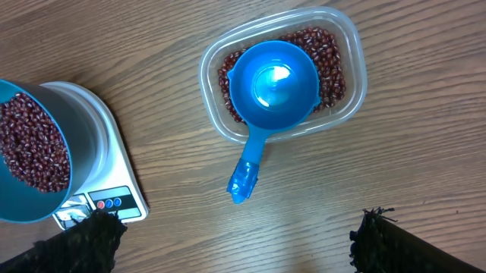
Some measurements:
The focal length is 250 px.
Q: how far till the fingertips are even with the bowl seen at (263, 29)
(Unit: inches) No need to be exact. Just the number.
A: 7
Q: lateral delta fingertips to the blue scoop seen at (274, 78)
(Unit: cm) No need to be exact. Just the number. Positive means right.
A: 3
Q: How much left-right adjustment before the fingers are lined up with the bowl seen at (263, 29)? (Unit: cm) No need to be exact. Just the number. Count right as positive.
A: 2
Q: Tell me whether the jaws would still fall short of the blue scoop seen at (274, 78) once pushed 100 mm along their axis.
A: Yes.
